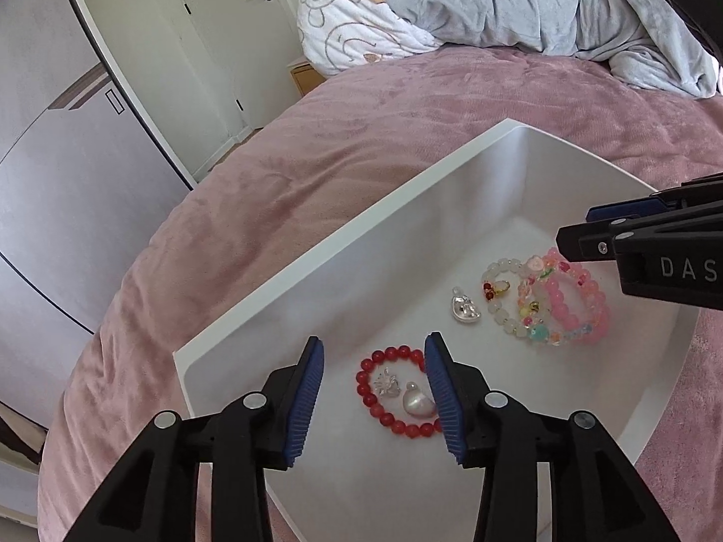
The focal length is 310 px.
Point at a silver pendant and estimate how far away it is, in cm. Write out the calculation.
Location: (463, 308)
Opposite edges: (452, 295), (473, 323)
Apparent size = √((473 − 452)² + (323 − 295)²) = 35 px
True size ≈ 2.7 cm
Depth = focal length × true size ÷ apparent size = 310 × 2.7 ÷ 35 = 23.9 cm
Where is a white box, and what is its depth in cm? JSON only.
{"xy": [347, 251], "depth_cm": 16.4}
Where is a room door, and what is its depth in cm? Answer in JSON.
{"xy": [228, 22], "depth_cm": 135.9}
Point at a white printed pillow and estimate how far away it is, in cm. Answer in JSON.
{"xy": [347, 31], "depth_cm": 58.8}
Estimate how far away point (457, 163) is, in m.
0.185
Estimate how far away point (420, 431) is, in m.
0.181
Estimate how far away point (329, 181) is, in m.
0.364
